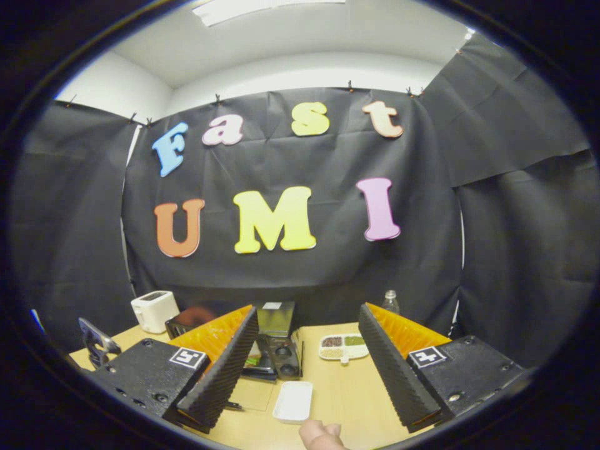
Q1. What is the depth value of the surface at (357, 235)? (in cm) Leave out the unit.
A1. 84.1

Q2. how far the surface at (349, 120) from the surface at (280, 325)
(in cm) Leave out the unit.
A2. 106.3

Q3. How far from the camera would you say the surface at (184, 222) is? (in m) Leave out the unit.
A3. 0.847

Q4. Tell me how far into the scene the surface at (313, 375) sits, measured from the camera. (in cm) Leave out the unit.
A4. 39.8

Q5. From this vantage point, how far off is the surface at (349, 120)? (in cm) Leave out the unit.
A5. 90.7

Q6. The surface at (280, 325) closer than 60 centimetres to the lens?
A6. Yes

